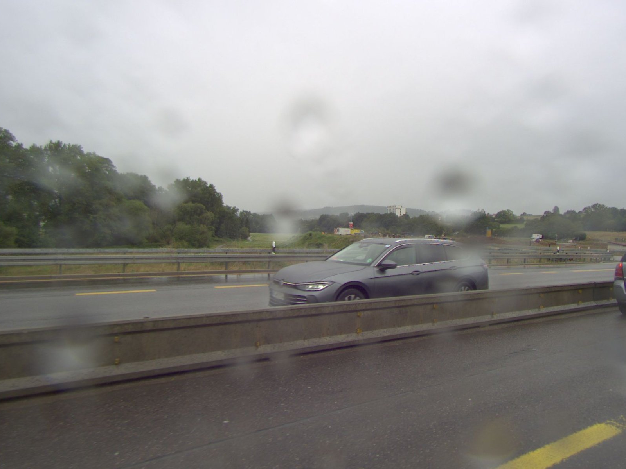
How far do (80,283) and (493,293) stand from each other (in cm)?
1316

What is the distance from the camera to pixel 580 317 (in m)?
7.68

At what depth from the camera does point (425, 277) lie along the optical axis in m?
6.12

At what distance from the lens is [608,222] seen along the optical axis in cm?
757

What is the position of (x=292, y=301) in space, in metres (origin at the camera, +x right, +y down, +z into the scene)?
(-0.37, 1.16, 6.90)

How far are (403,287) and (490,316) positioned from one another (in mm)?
1597

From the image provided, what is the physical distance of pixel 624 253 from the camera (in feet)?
23.6

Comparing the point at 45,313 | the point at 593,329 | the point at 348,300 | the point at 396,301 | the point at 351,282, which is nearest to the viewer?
the point at 348,300

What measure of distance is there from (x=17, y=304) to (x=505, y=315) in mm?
14316

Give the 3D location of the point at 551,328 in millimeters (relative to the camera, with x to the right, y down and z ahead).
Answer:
(5353, 2027, 8687)

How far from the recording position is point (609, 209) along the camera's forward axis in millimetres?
7461

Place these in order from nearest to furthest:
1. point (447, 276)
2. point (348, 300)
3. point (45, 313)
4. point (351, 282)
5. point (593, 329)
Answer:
point (348, 300), point (447, 276), point (351, 282), point (593, 329), point (45, 313)

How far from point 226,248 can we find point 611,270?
13.0 metres

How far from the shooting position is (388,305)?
566 centimetres

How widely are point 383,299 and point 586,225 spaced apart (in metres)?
5.08

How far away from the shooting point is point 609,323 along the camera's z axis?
7.20 m

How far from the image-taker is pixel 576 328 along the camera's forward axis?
7.44 metres

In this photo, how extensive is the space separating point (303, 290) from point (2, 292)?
36.6 ft

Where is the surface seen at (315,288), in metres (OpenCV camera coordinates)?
(0.05, 0.92, 6.82)

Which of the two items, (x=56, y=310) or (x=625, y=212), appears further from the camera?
(x=56, y=310)

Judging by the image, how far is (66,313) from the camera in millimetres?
13319

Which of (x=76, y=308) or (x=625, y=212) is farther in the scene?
(x=76, y=308)

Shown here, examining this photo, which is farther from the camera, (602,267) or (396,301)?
(602,267)
